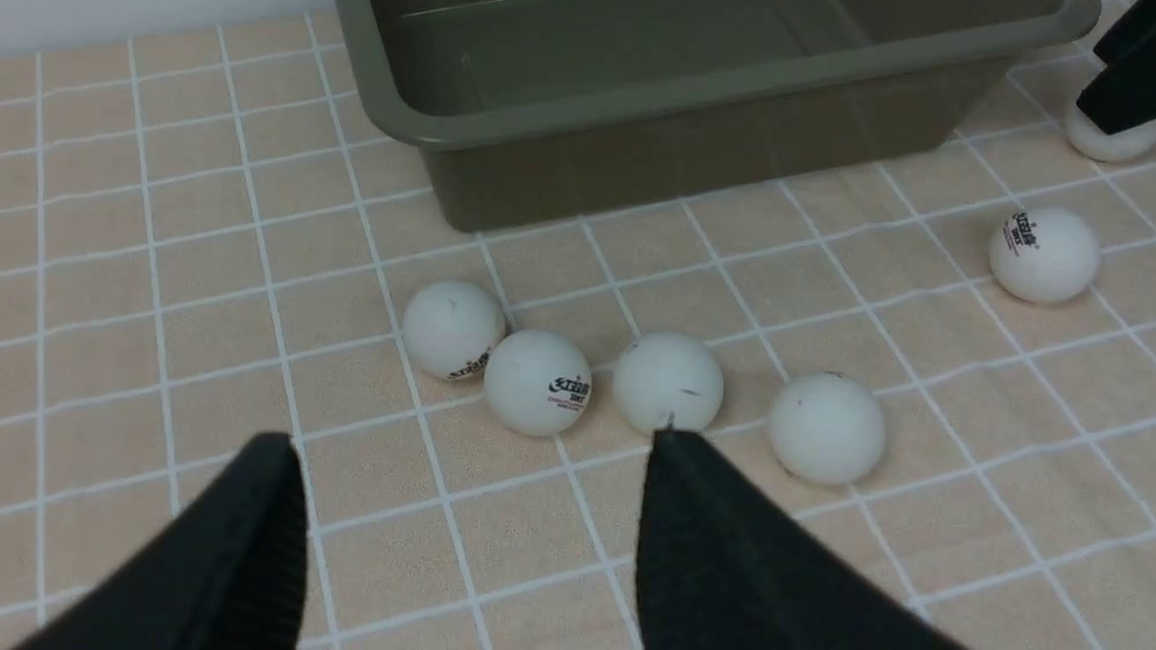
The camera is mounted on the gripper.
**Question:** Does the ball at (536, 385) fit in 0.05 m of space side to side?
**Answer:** Yes.

